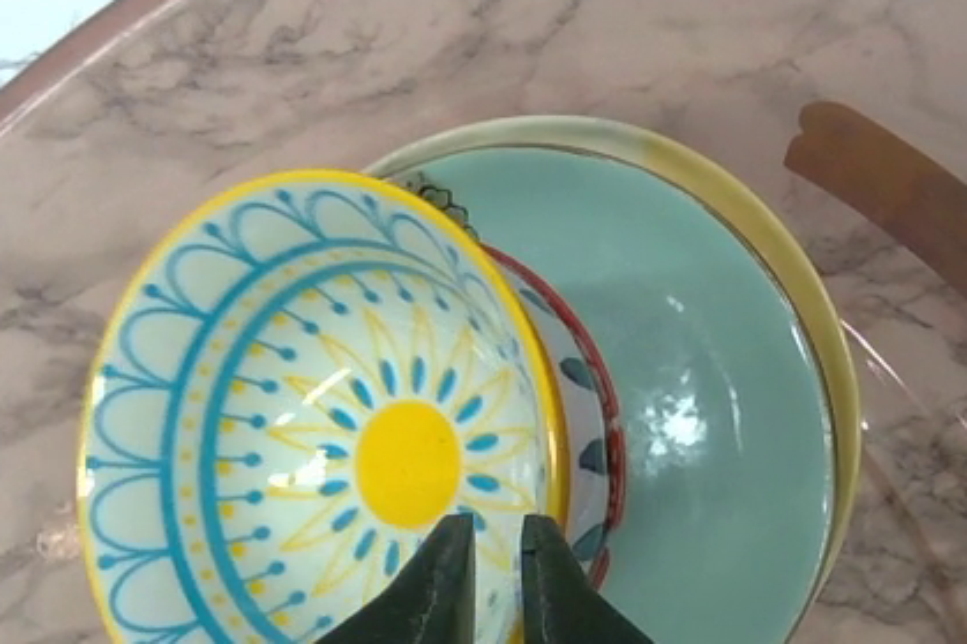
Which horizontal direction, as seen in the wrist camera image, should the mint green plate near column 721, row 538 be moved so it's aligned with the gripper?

left

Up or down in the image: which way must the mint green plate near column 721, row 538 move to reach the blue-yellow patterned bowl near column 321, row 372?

up

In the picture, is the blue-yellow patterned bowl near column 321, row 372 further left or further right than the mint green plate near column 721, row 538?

left

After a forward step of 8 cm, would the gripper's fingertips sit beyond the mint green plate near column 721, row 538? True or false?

true

